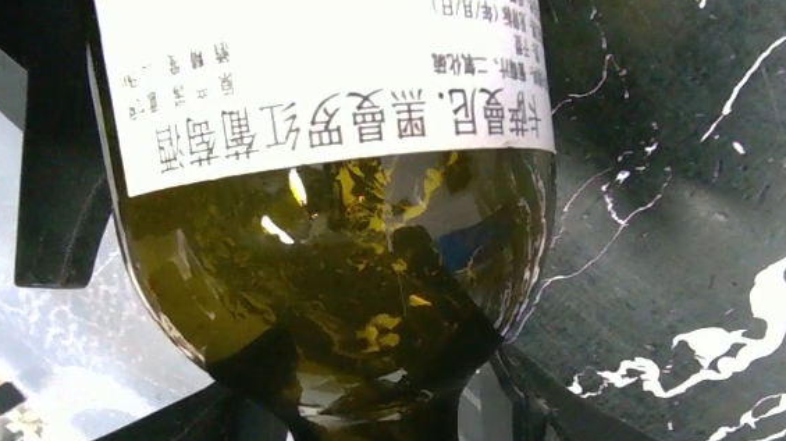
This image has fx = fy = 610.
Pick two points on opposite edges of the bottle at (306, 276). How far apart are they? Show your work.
True size ≈ 6.3 cm
Endpoints: (132, 276), (536, 276)
Size in pixels = 536 - 132 = 404 px
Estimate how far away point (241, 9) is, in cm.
7.7
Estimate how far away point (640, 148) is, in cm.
19.8
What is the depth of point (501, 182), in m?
0.087
